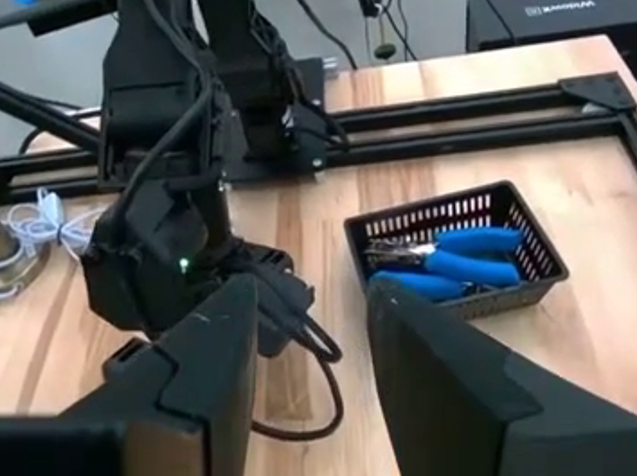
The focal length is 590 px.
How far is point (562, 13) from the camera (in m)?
1.815
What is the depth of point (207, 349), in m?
0.075
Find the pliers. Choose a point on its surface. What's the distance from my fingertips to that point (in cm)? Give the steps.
Where the fingertips would meet: pixel (313, 298), depth ≈ 10.9 cm
Pliers: pixel (439, 268), depth ≈ 49.1 cm
Forward = object depth − fingertip depth = 49.1 − 10.9 = 38.2 cm
Right of the fingertips ≈ 14.3 cm
Down from the fingertips ≈ 4.0 cm
Total distance = √(forward² + right² + down²) = √(38.2² + 14.3² + 4.0²) = 41.0 cm
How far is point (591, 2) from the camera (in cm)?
182.9
